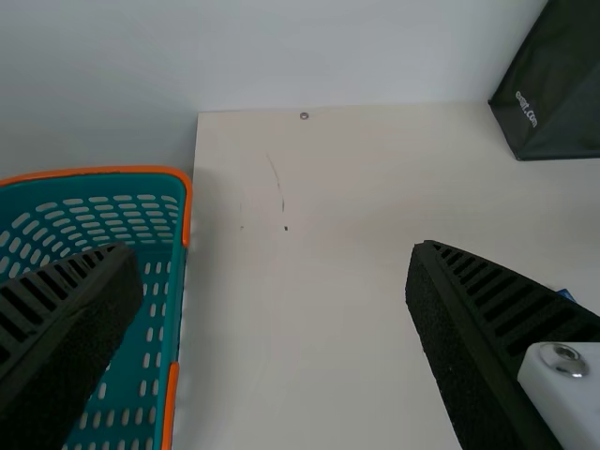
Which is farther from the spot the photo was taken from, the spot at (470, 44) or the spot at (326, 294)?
The spot at (470, 44)
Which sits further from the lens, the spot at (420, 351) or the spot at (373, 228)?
The spot at (373, 228)
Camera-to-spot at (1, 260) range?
45.6cm
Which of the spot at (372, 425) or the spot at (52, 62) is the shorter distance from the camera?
The spot at (372, 425)
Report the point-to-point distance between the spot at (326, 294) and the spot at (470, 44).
42.7cm
